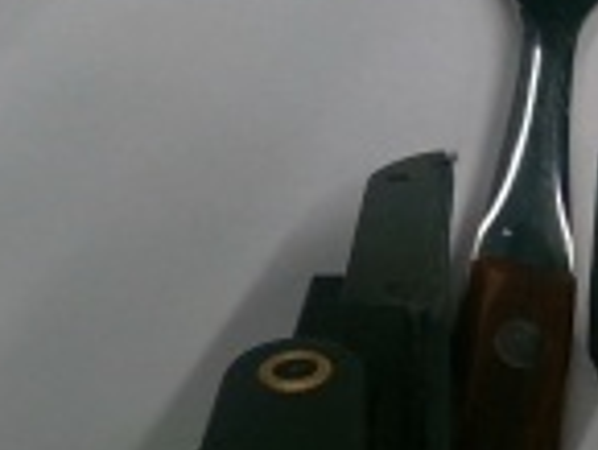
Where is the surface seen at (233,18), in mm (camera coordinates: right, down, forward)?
(-9, -30, 131)

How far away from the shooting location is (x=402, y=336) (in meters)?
0.071

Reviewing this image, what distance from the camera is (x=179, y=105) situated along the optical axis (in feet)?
0.411

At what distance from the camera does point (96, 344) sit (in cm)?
11.3

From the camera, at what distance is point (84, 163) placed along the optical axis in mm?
122

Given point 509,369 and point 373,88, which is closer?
point 509,369

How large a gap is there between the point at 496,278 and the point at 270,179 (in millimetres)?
39

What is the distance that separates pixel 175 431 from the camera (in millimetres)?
108

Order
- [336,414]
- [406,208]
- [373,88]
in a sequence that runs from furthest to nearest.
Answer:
[373,88] > [406,208] > [336,414]

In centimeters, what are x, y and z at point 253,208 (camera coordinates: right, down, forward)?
(-0.5, -0.2, 11.9)

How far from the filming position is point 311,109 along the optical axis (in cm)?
12.5

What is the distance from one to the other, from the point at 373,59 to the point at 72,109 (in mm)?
41

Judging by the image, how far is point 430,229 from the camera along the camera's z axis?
8.3cm

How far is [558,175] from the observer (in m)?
0.103

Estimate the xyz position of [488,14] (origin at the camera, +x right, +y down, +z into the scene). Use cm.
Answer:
(2.9, -3.2, 13.0)

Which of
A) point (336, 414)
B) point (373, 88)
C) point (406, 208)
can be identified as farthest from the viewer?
point (373, 88)

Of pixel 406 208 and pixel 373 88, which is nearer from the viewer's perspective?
pixel 406 208

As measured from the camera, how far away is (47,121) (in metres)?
0.125

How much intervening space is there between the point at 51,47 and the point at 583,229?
3.02 inches

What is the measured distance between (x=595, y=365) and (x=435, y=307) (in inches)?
1.10

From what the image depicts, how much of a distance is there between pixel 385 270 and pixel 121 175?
55 mm

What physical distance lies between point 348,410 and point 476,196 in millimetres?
52
